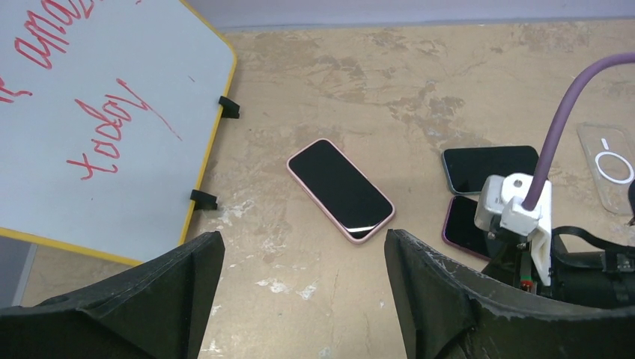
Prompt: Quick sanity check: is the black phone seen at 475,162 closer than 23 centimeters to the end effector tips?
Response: no

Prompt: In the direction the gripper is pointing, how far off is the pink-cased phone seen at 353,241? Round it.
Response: roughly 13 centimeters

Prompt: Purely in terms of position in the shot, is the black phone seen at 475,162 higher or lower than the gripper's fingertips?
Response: higher

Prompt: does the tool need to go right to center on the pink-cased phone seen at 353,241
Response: yes

